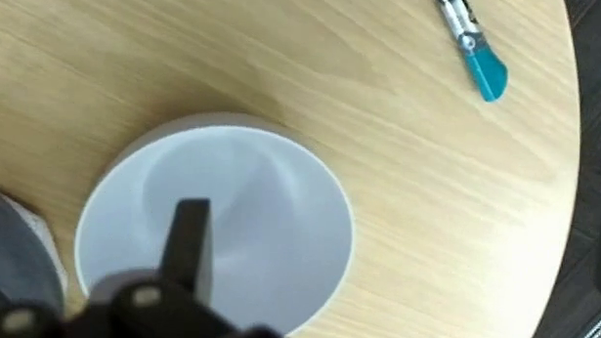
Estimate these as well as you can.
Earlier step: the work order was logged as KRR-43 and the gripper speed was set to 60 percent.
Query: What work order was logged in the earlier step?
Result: The work order was logged as KRR-43.
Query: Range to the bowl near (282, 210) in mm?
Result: About 493 mm.
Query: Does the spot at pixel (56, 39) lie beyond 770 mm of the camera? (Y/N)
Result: N.
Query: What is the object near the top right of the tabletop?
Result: It is a slim, pen-like object with a teal end.
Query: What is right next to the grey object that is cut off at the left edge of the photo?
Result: A white bowl is right next to it.
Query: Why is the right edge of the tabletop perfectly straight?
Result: It isn't straight; it's curved.
